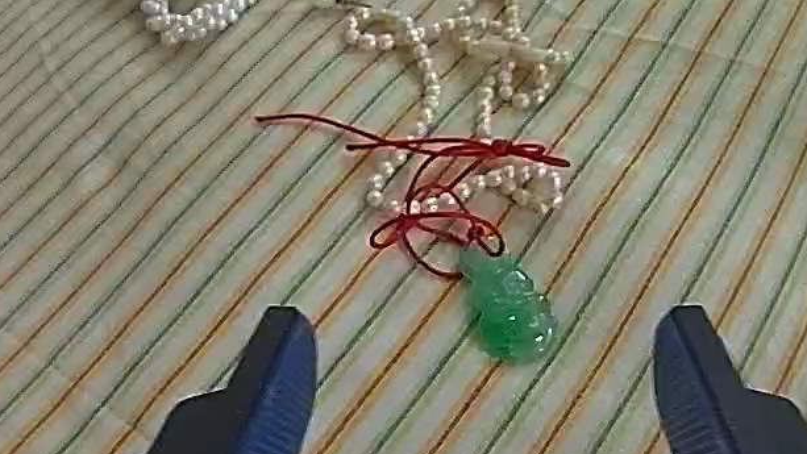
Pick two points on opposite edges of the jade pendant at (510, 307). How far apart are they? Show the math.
Real size ≈ 2.3 cm
Edge pixels: (498, 256), (522, 359)
Apparent size = √((522 − 498)² + (359 − 256)²) = 106 px
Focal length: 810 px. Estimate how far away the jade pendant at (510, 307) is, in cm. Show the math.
Depth = focal length × real size / apparent size = 810 × 2.3 / 106 = 17.6 cm
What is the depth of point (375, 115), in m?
0.207
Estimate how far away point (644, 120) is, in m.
0.203
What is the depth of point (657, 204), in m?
0.188
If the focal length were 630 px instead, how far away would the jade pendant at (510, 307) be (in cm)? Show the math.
Depth = focal length × real size / apparent size = 630 × 2.3 / 106 = 13.7 cm
